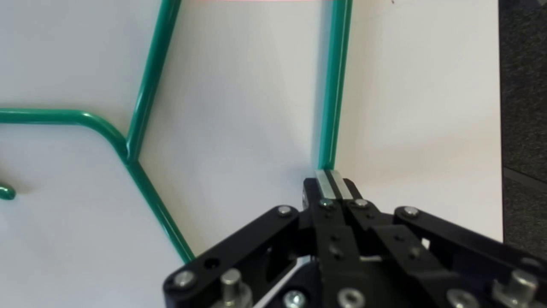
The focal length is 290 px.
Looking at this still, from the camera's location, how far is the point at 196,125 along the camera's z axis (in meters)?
0.169

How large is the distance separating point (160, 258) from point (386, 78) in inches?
7.38

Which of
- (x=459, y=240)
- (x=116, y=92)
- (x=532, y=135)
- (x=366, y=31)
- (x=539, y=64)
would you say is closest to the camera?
(x=459, y=240)

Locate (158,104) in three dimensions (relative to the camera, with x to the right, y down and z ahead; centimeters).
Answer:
(-6.3, -2.8, 16.6)

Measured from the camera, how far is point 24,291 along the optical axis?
0.231m

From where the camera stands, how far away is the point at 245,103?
162 mm

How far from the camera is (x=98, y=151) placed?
0.590ft

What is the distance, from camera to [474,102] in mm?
152

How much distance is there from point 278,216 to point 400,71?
0.097 metres

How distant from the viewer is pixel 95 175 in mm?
187

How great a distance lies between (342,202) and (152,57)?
0.122m

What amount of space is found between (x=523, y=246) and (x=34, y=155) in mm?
1400

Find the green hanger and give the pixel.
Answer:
[335,85]

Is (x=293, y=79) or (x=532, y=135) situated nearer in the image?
(x=293, y=79)

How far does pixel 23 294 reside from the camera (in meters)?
0.232

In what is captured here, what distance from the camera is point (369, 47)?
0.479ft

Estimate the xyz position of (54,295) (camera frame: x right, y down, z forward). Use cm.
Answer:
(-16.9, 11.2, 23.0)

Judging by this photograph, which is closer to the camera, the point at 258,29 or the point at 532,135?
the point at 258,29
